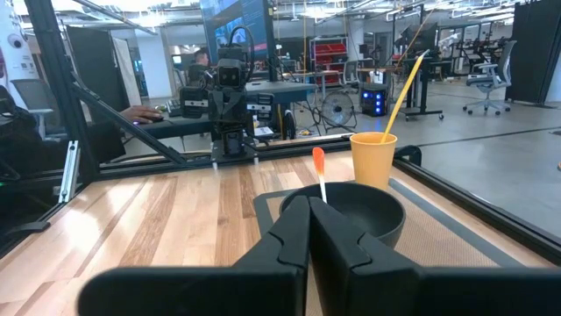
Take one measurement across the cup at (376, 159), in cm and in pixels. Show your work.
Physical span ~ 6.8 cm
Edges: (353, 155), (391, 163)
Span in the image = sqrt((391 - 353)**2 + (163 - 155)**2) = 39 px
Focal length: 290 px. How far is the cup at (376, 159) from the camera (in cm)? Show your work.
Depth = focal length * physical span / span in the image = 290 * 6.8 / 39 = 50.6 cm
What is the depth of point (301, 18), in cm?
467.5
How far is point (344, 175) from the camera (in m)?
0.632
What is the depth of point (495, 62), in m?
4.991
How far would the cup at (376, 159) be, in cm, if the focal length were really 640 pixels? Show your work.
Depth = focal length * physical span / span in the image = 640 * 6.8 / 39 = 111.6 cm
